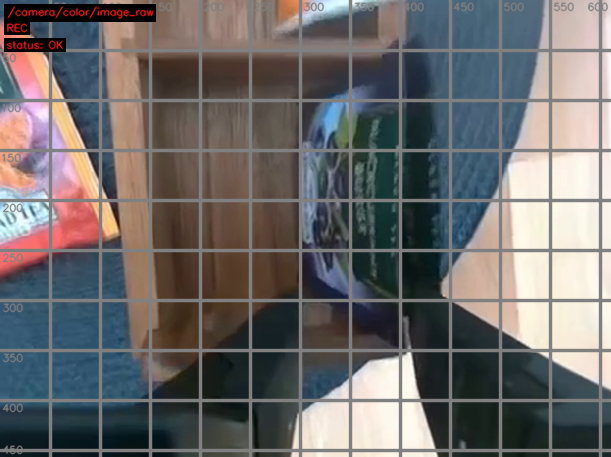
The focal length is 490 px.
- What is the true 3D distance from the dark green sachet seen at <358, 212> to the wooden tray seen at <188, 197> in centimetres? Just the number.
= 7.2
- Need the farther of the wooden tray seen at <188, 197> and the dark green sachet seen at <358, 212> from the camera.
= wooden tray
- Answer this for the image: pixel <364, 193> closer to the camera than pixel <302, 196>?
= Yes.
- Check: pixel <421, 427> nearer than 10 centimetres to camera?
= No.
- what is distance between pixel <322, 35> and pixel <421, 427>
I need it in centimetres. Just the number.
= 15.3
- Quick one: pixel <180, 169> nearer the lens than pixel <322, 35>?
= No.
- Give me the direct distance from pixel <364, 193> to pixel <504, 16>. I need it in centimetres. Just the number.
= 11.7
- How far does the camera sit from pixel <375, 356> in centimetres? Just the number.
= 12.3
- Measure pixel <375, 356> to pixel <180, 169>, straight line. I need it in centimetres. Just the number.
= 9.3
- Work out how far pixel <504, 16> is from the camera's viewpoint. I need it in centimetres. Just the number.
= 18.7
